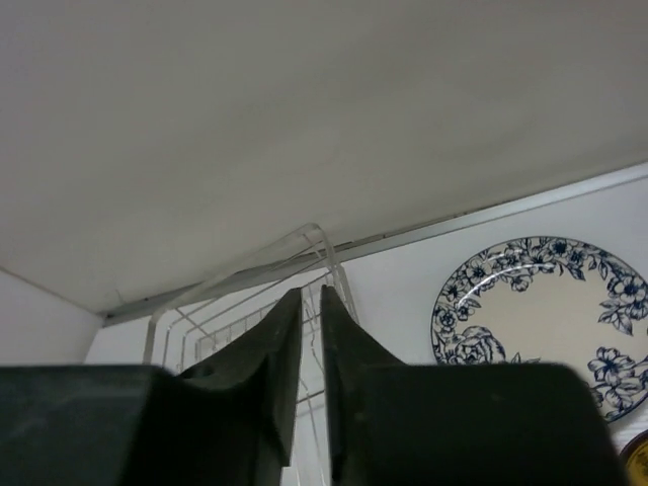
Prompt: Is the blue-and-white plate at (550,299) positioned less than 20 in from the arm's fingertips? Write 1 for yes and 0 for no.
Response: 1

